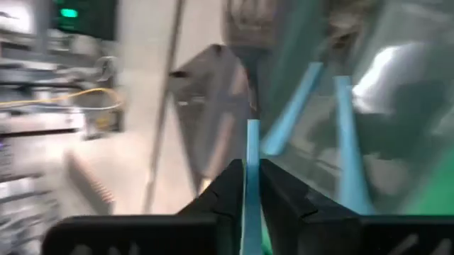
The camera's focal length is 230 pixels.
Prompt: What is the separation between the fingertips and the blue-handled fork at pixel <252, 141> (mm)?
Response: 13

